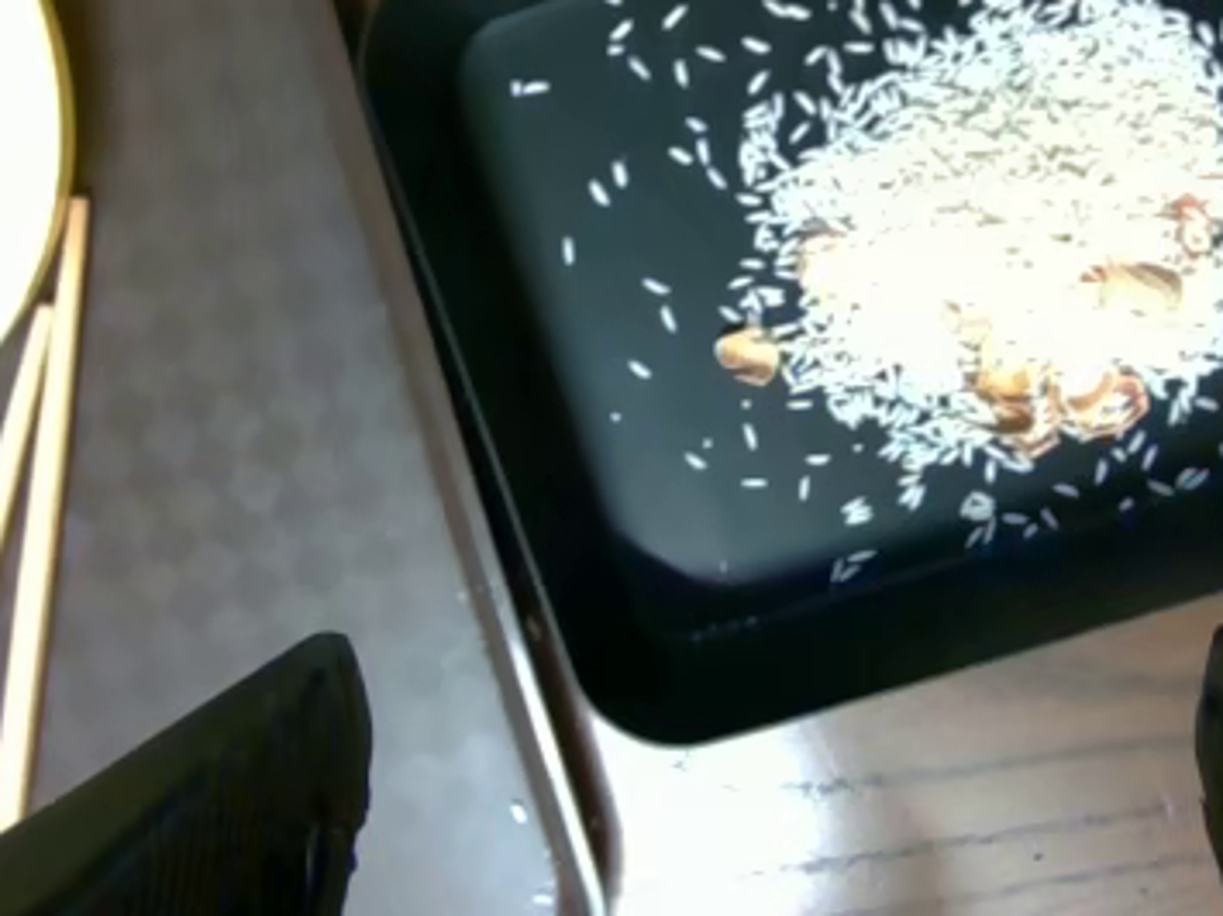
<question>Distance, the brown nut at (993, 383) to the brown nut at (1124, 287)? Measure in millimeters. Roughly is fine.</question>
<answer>40</answer>
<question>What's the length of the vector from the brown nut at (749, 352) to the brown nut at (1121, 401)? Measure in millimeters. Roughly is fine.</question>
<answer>95</answer>
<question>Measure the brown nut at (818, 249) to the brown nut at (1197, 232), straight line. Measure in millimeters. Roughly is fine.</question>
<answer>95</answer>
